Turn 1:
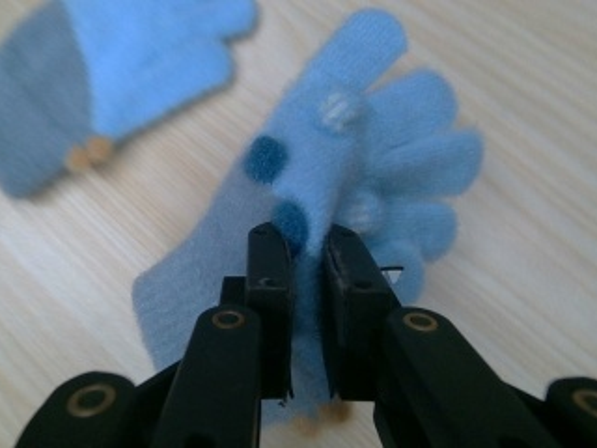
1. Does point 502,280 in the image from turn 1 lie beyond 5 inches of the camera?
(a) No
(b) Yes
b
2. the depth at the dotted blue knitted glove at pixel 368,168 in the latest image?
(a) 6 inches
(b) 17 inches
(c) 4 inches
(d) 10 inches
c
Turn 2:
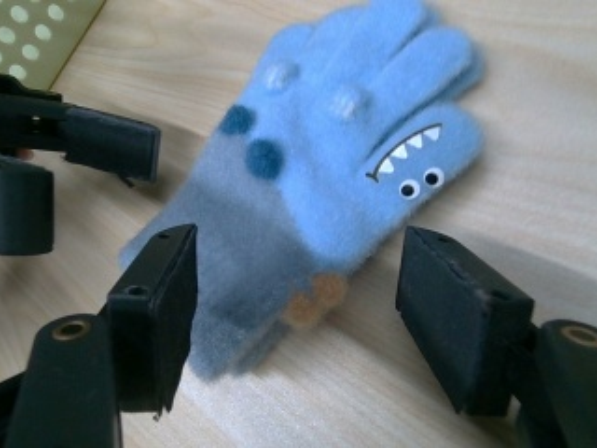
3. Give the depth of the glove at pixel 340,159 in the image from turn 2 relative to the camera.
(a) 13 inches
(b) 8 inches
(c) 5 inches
c
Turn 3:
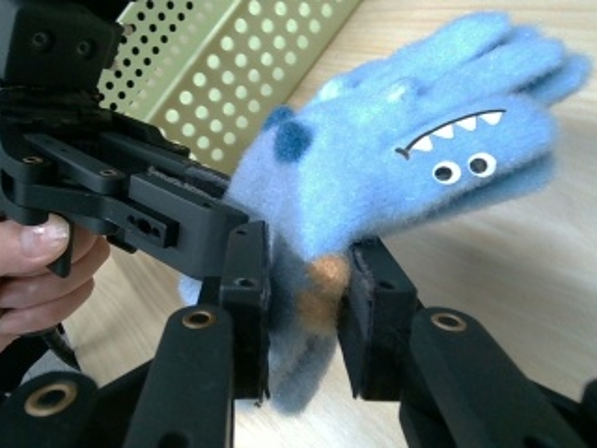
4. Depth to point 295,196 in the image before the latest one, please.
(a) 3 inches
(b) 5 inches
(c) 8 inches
b
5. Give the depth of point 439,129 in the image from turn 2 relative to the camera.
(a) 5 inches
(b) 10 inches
a
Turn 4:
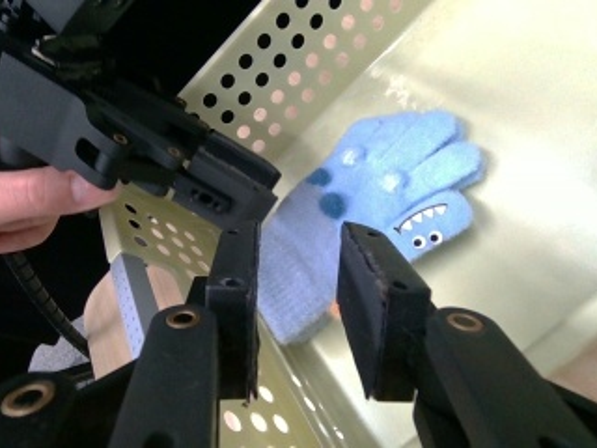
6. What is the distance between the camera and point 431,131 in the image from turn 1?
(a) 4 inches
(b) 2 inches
a
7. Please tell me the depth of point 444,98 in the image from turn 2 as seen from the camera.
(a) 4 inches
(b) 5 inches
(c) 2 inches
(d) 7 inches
b
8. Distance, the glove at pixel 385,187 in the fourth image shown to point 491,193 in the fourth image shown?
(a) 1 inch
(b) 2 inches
b
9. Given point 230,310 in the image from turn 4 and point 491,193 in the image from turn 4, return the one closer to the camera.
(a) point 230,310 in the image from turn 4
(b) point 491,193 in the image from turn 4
a
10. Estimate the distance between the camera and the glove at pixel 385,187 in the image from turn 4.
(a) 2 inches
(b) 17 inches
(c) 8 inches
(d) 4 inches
c
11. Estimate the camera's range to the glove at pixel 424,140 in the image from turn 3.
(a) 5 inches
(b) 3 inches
b
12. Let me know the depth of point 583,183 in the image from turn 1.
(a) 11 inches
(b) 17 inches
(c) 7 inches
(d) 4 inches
c
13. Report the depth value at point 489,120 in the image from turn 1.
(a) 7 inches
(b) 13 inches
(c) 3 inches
a
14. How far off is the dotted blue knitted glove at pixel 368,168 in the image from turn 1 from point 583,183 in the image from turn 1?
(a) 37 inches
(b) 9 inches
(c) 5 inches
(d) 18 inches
c
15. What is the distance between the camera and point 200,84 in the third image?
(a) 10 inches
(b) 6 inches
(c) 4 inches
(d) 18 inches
a
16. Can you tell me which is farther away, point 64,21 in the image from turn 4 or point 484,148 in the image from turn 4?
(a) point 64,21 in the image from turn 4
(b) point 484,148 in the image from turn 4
b
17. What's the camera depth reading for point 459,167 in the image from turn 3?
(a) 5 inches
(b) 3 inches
b
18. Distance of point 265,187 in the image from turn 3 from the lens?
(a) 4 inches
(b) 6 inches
a
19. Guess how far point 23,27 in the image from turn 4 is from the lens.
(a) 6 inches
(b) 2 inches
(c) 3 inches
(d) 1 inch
a
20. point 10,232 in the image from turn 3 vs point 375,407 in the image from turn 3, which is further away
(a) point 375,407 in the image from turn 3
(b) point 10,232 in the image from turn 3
a
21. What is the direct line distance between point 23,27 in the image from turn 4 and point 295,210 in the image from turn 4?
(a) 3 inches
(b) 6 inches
b
